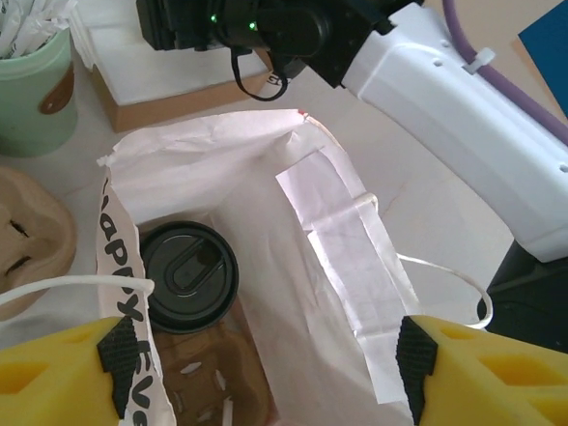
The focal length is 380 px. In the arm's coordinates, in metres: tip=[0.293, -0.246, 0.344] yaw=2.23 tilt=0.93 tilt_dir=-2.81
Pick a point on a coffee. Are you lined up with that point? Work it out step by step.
Coffee: at (186, 273)
Spot straight below the gripper: (142, 353)
Gap right in the picture ≈ 0.018 m
Gap up in the picture ≈ 0.057 m
Picture right, in the arm's axes = (cos(yaw), sin(yaw)) = (cos(2.23), sin(2.23)) = (-0.612, 0.790)
Picture up, in the arm's axes = (-sin(yaw), cos(yaw)) = (-0.790, -0.612)
Move = gap right × picture right + gap up × picture up = 0.018 × (-0.612, 0.790) + 0.057 × (-0.790, -0.612) = (-0.056, -0.021) m
New position = tip + move = (0.293, -0.246) + (-0.056, -0.021) = (0.237, -0.267) m
Distance to move = √((-0.056)² + (-0.021)²) = 0.060 m
Lined up (within 0.02 m)? 0.060 ≥ 0.02, so no
